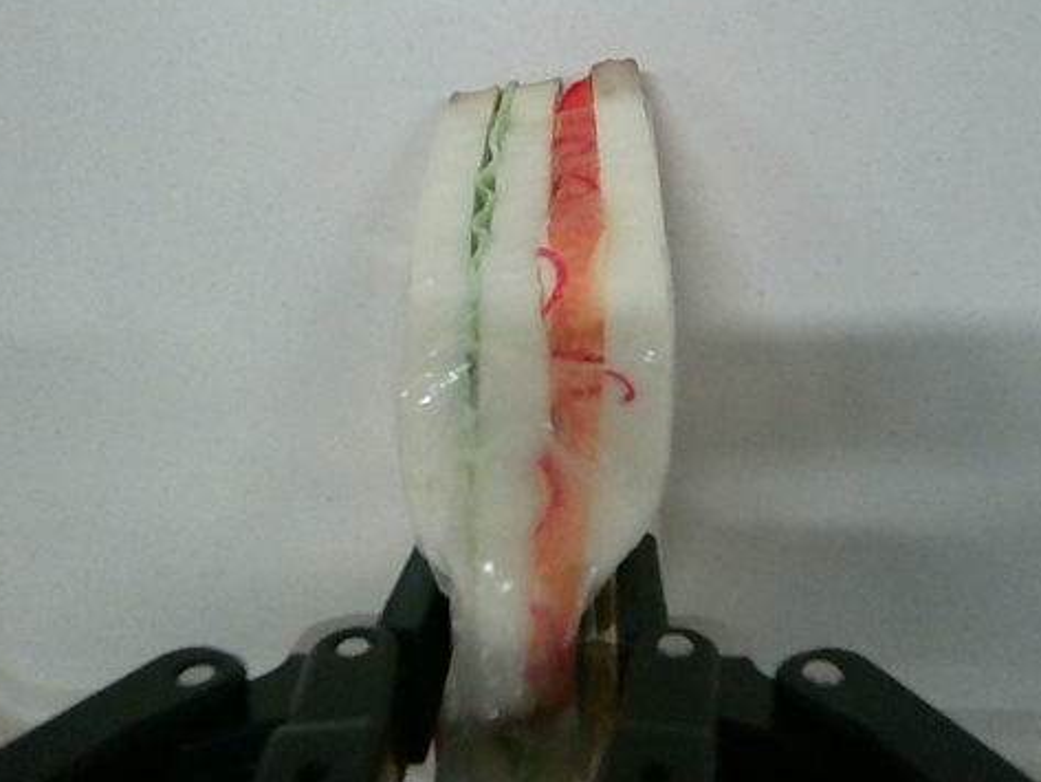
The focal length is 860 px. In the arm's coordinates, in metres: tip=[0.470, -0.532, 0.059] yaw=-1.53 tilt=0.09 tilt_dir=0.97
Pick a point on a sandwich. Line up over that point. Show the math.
Sandwich: pixel (538, 428)
Where the gripper would land: (541, 578)
Offset right in the picture ≈ 0.003 m
Offset up in the picture ≈ 0.036 m
Picture right, in the arm's axes = (cos(yaw), sin(yaw)) = (cos(-1.53), sin(-1.53)) = (0.041, -0.999)
Picture up, in the arm's axes = (-sin(yaw), cos(yaw)) = (0.999, 0.041)
Move = offset right * picture right + offset up * picture up = 0.003 * (0.041, -0.999) + 0.036 * (0.999, 0.041) = (0.036, -0.002) m
Goal = tip + move = (0.470, -0.532) + (0.036, -0.002) = (0.506, -0.534) m
Length of the move = sqrt(0.036^2 + (-0.002)^2) = 0.036 m
Lined up already (within 0.02 m)? 0.036 >= 0.02, so no
